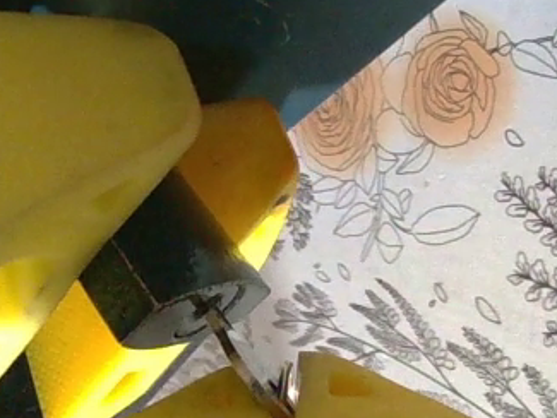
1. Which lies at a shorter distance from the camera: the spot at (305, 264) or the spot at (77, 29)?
the spot at (77, 29)
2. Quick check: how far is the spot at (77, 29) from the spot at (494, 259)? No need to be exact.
about 0.10 metres
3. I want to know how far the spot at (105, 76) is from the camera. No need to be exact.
about 0.07 metres
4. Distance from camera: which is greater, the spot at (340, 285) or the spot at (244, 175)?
the spot at (340, 285)
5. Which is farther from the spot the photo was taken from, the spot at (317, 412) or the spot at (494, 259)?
the spot at (494, 259)
